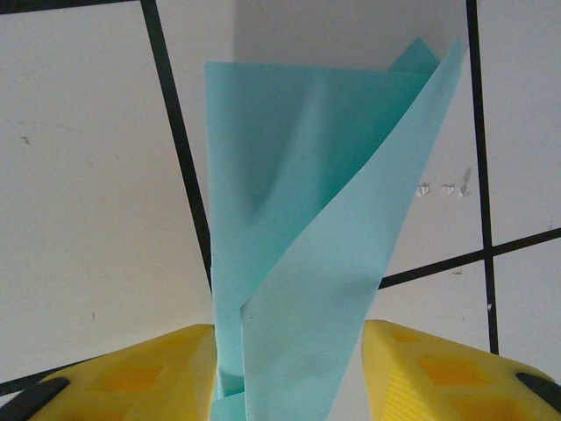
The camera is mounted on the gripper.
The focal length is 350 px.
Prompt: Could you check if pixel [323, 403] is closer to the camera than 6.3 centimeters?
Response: nope

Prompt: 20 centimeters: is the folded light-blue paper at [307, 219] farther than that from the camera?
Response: nope

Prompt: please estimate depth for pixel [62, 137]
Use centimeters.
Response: 9.4 centimeters

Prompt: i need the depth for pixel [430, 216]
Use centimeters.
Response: 12.2 centimeters

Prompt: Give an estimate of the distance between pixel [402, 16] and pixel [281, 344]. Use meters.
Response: 0.109 meters

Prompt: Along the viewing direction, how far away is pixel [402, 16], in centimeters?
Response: 10.8 centimeters

